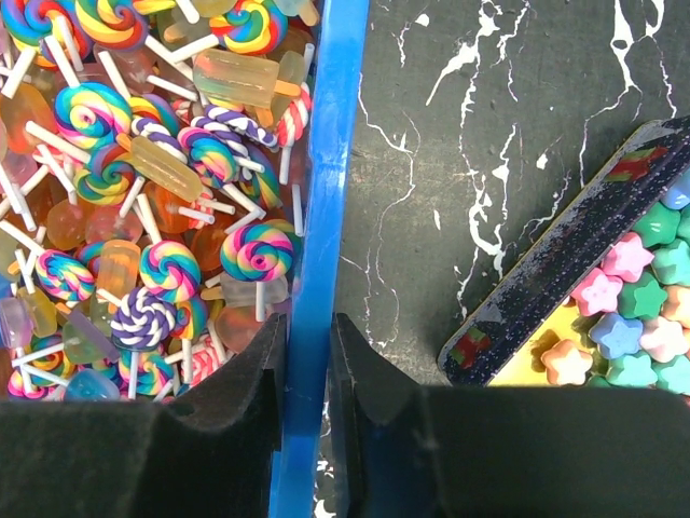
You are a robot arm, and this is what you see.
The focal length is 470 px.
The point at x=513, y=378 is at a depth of 250 millimetres.
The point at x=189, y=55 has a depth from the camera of 148 millimetres.
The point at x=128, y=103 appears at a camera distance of 156 millimetres.
